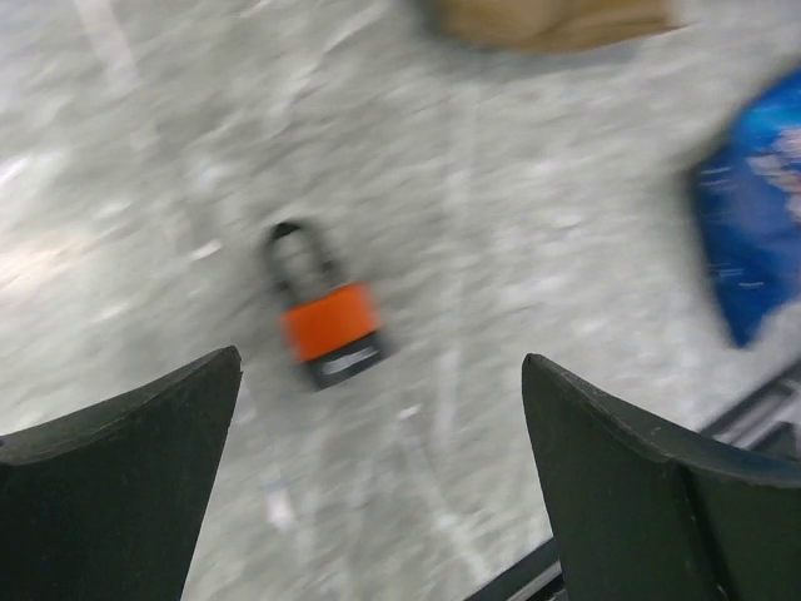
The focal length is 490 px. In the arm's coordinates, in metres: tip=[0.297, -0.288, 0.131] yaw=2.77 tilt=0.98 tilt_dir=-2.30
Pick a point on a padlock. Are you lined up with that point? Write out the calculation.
Padlock: at (334, 338)
Where the gripper would land if lowered straight down: (291, 340)
Gap right in the image ≈ 0.020 m
Gap up in the image ≈ 0.001 m
Image right, in the arm's axes = (cos(yaw), sin(yaw)) = (cos(2.77), sin(2.77)) = (-0.932, 0.363)
Image up, in the arm's axes = (-sin(yaw), cos(yaw)) = (-0.363, -0.932)
Move = gap right × image right + gap up × image up = 0.020 × (-0.932, 0.363) + 0.001 × (-0.363, -0.932) = (-0.019, 0.006) m
Target = tip + move = (0.297, -0.288) + (-0.019, 0.006) = (0.278, -0.282) m
Length of the move = √((-0.019)² + 0.006²) = 0.01992 m
Lined up (within 0.02 m)? 0.01992 < 0.02, so yes
